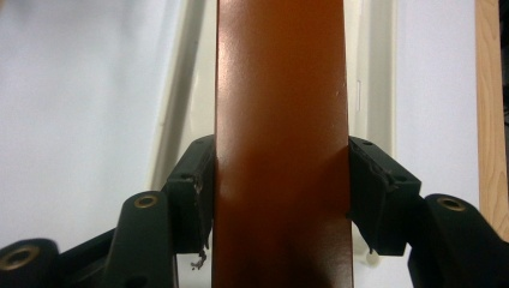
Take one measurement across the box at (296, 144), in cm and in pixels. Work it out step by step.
Actual span ~ 4.2 cm
Endpoints: (216, 144), (347, 144)
Span in pixels = 347 - 216 = 131 px
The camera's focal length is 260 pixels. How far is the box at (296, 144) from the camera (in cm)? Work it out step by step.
Depth = focal length * actual span / span in pixels = 260 * 4.2 / 131 = 8.3 cm
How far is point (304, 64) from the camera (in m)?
0.085
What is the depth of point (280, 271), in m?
0.078
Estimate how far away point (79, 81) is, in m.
0.212
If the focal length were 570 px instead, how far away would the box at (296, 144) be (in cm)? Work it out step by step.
Depth = focal length * actual span / span in pixels = 570 * 4.2 / 131 = 18.3 cm
